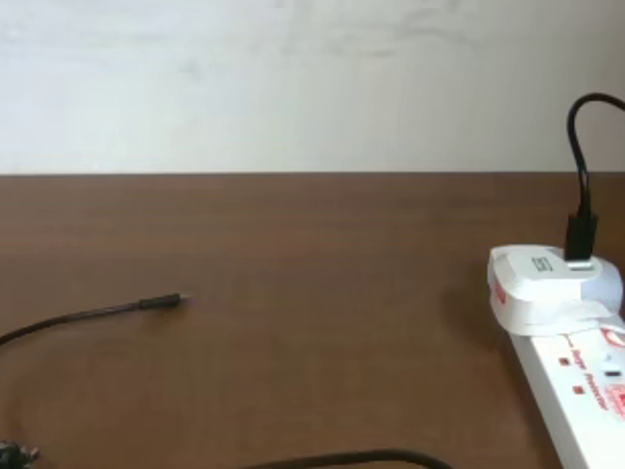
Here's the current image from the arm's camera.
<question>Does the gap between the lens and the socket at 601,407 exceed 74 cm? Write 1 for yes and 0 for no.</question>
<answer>0</answer>
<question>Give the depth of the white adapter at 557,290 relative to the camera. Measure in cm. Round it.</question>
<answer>Roughly 35 cm.</answer>
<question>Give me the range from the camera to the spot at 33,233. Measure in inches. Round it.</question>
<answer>Roughly 21 in.</answer>
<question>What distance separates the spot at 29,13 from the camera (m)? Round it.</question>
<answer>Roughly 0.56 m.</answer>
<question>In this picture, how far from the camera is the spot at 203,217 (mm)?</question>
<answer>Roughly 547 mm.</answer>
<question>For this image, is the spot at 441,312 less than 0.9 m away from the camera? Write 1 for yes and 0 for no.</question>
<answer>1</answer>
